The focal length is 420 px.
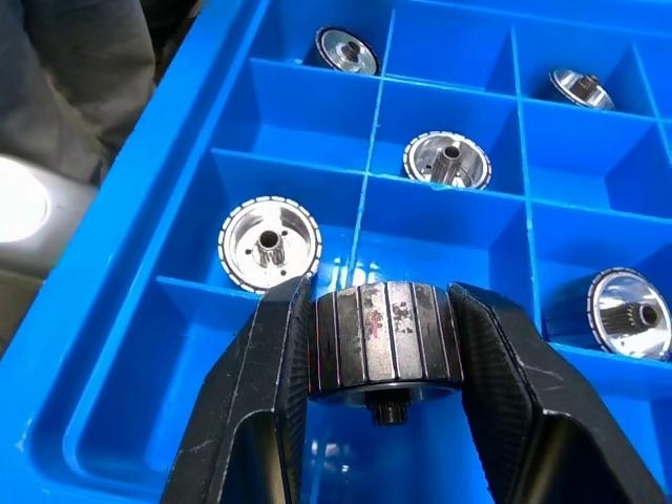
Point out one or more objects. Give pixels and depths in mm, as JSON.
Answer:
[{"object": "metal roller", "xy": [385, 351], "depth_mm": 81}]

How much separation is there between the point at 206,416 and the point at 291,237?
0.279 feet

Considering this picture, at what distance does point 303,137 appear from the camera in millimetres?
181

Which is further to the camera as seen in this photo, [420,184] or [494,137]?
[494,137]

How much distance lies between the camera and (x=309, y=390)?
0.089 metres

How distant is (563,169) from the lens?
182mm

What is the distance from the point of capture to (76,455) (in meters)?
0.087

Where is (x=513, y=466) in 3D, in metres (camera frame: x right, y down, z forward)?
(0.028, 0.033, 0.064)

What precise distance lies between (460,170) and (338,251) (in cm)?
5.9

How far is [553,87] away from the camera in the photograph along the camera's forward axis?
17.9 centimetres

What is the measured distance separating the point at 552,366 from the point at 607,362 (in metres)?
0.065

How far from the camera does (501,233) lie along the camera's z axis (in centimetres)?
15.3

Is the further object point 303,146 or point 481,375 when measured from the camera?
point 303,146

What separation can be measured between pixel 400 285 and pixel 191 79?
0.098m

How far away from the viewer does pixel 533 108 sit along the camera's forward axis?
0.528 ft

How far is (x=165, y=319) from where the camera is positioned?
0.395 feet

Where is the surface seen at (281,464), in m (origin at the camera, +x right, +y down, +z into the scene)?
(-0.008, 0.032, 0.064)
